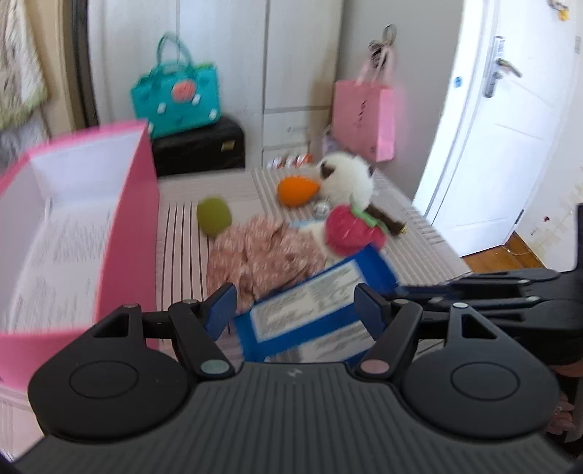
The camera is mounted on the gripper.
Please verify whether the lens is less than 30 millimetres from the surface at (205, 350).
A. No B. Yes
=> A.
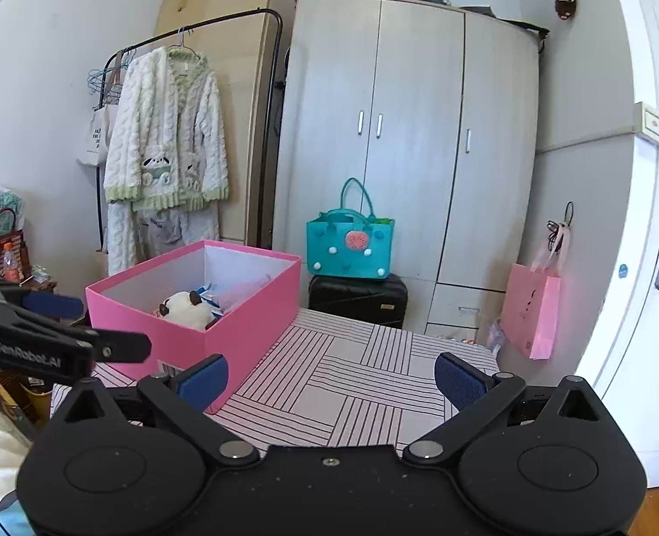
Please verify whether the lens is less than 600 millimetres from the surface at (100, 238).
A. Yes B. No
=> B.
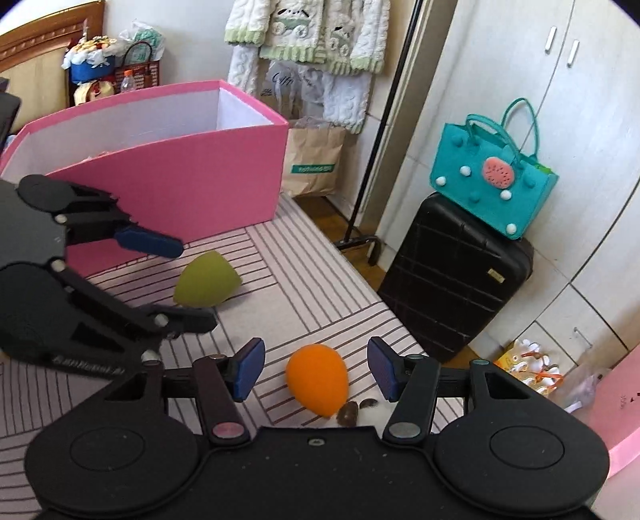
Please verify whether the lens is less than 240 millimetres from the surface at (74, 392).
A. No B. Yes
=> B.
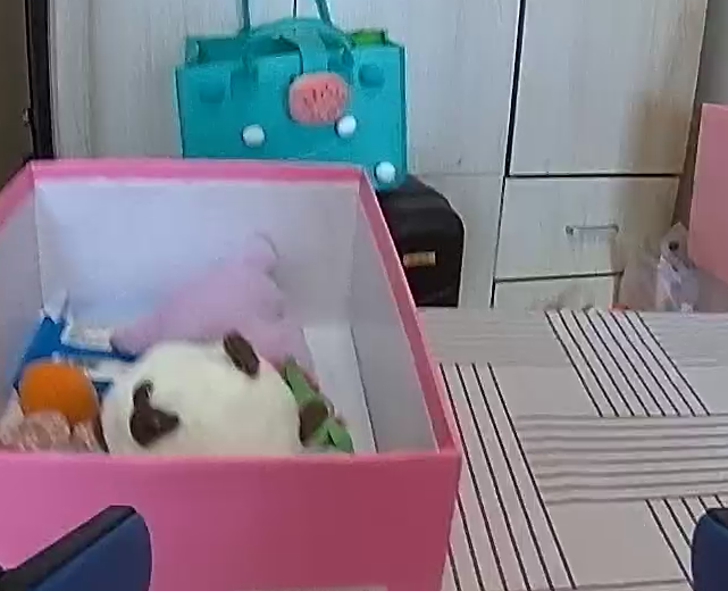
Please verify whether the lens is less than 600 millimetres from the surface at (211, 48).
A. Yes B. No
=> B.
